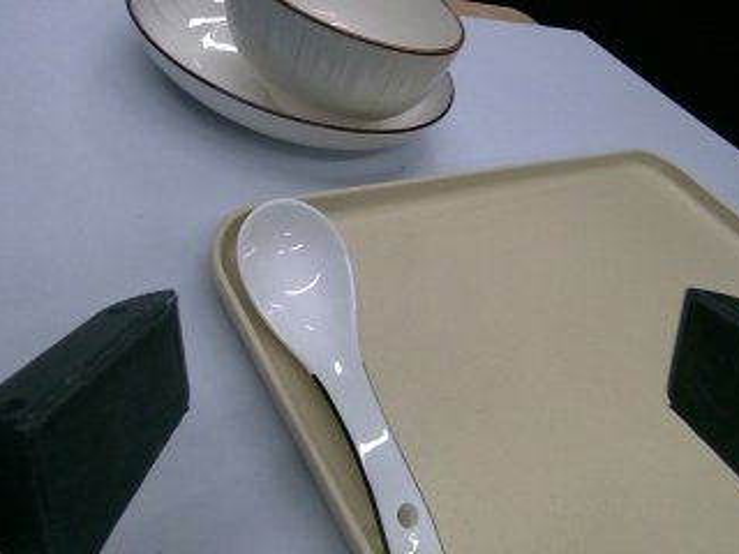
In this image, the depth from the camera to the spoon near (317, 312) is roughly 0.17 metres.
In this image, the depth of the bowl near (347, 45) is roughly 0.20 metres.
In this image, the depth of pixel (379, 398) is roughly 0.17 metres.
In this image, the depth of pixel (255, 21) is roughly 0.20 metres.
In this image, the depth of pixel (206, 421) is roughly 0.15 metres.
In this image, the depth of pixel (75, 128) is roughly 0.21 metres.
